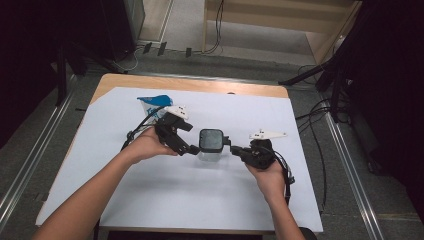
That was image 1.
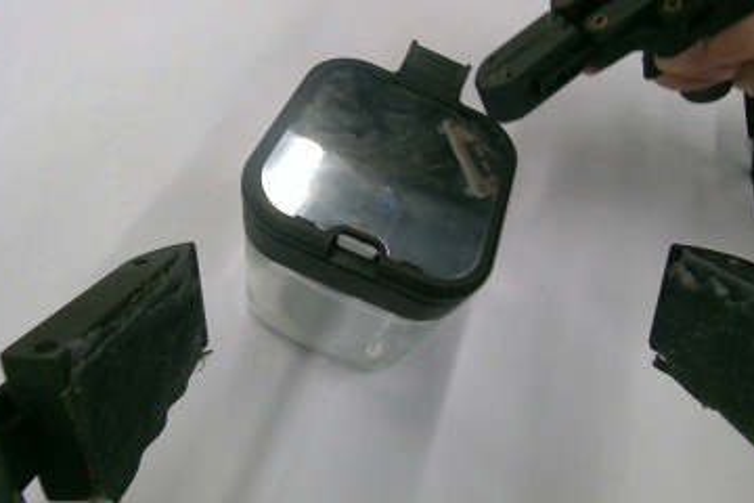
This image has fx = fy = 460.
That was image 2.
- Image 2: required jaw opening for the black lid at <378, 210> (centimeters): 7.5
